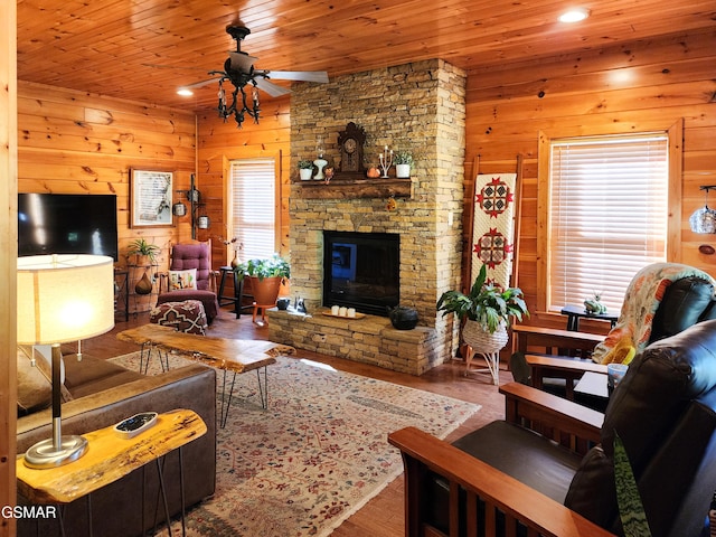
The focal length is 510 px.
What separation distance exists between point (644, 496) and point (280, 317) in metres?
4.52

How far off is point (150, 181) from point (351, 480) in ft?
18.7

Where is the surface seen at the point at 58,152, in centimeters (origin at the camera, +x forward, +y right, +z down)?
(616, -360, -139)

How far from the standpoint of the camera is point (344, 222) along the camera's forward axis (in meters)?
5.33

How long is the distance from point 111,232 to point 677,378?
21.8 ft

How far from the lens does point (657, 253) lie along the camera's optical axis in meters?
4.19

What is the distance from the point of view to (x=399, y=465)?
2893mm

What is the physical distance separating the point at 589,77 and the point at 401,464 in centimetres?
354

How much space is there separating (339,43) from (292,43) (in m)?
0.39

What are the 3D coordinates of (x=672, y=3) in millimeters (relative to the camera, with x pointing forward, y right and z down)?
(3320, 2039, -1713)

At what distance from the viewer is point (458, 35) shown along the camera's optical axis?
395 cm

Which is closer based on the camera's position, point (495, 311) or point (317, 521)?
point (317, 521)

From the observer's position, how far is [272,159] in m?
6.80

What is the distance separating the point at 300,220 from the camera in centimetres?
569

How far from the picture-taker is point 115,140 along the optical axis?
6.71 metres

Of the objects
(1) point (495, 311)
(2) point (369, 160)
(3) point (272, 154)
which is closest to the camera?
(1) point (495, 311)

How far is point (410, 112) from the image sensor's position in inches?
188

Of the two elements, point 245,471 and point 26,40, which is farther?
point 26,40

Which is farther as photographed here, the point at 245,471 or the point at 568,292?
the point at 568,292

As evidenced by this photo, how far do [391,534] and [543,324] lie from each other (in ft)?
9.73

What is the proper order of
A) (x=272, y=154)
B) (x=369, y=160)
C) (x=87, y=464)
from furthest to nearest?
(x=272, y=154)
(x=369, y=160)
(x=87, y=464)

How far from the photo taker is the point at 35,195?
5.83m

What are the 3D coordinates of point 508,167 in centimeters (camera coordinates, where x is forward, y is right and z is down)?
(482, 142, -95)
